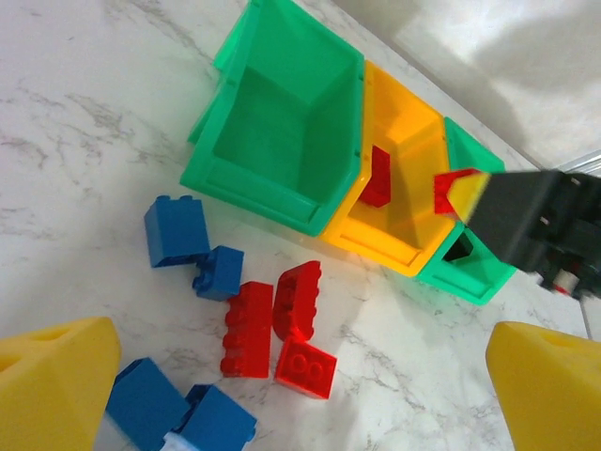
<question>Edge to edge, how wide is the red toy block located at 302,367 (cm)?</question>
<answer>approximately 3.3 cm</answer>
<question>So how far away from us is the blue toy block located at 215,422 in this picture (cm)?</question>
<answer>approximately 21.4 cm</answer>
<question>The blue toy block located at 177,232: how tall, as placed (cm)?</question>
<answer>approximately 3.2 cm</answer>
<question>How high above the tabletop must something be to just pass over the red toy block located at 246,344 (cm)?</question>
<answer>approximately 3.1 cm</answer>
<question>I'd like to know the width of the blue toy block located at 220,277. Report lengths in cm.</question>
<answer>approximately 3.0 cm</answer>
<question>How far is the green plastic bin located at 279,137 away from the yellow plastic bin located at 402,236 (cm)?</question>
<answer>approximately 16.2 cm</answer>
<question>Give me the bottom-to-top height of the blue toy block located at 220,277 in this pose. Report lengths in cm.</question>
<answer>approximately 3.2 cm</answer>
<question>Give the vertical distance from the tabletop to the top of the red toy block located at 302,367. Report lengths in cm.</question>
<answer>approximately 2.3 cm</answer>
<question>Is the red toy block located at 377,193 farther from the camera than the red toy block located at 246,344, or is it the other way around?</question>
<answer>the red toy block located at 377,193</answer>
